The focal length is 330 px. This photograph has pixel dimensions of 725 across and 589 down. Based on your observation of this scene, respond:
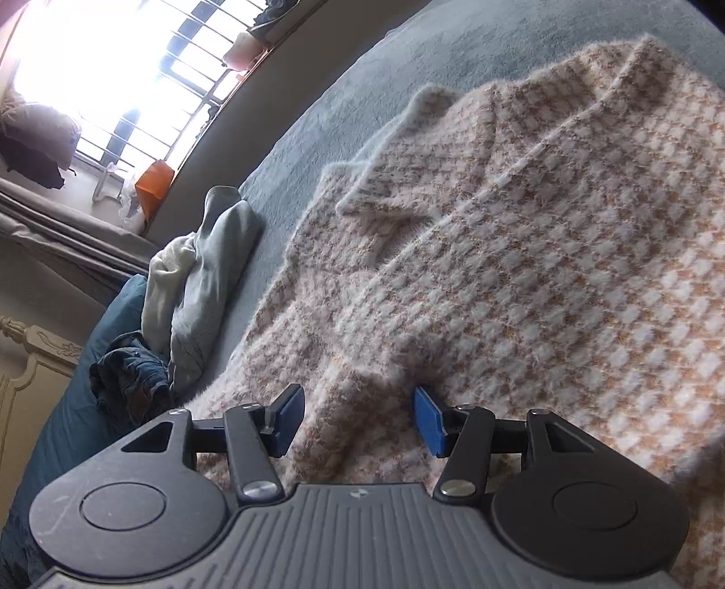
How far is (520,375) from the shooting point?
12.8cm

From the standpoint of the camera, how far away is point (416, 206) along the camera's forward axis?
0.212m

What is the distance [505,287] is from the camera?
140mm

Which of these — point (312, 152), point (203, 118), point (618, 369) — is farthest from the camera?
point (203, 118)

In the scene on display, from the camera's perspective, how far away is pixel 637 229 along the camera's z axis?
0.108 metres

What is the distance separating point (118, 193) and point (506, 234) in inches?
93.01

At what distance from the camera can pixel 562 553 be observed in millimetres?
35

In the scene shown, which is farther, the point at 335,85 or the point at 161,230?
the point at 161,230

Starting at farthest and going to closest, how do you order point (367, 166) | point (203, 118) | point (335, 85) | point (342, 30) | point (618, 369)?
point (203, 118)
point (342, 30)
point (335, 85)
point (367, 166)
point (618, 369)

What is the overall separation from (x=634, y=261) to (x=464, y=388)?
9.5cm

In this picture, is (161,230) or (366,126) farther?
(161,230)

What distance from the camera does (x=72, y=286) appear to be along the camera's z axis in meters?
1.169

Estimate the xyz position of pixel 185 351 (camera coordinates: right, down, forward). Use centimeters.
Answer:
(-22.9, 5.3, 40.1)

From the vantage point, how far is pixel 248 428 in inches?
3.16

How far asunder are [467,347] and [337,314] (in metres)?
0.111

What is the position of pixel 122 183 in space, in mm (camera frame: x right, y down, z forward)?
(-1548, -830, 1690)

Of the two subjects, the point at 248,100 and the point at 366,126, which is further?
the point at 248,100

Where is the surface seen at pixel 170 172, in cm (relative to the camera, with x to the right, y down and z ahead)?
(-89.8, -65.5, 133.0)

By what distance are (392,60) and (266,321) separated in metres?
0.415

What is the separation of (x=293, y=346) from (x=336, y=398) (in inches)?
2.68

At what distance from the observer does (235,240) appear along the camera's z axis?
17.90 inches

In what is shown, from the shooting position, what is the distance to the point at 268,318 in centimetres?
27.4

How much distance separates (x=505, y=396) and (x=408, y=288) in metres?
0.072
